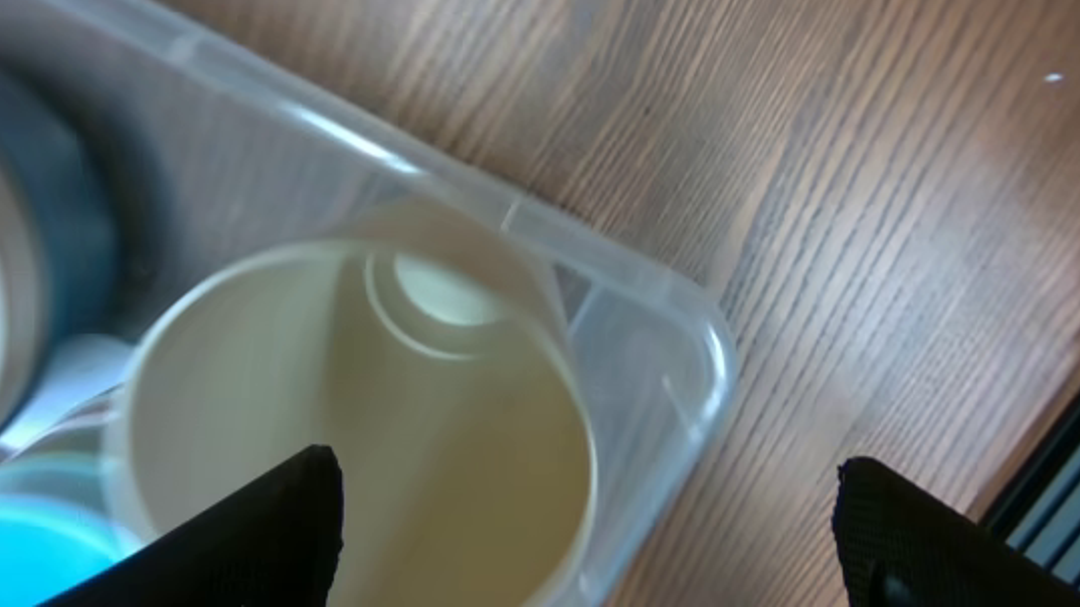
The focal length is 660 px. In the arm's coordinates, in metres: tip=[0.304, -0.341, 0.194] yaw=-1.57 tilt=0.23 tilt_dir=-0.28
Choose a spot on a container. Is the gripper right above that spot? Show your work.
Container: at (196, 111)
Spot straight below the gripper: (562, 216)
Error right in the image: about -0.152 m
Error up in the image: about 0.046 m
Image right, in the arm's axes = (cos(yaw), sin(yaw)) = (cos(-1.57), sin(-1.57)) = (0.001, -1.000)
Image up, in the arm's axes = (-sin(yaw), cos(yaw)) = (1.000, 0.001)
Move = error right * image right + error up * image up = -0.152 * (0.001, -1.000) + 0.046 * (1.000, 0.001) = (0.046, 0.152) m
Goal = tip + move = (0.304, -0.341) + (0.046, 0.152) = (0.350, -0.189) m
Length of the move = sqrt(0.046^2 + 0.152^2) = 0.159 m
Lined up (within 0.02 m)? 0.159 >= 0.02, so no
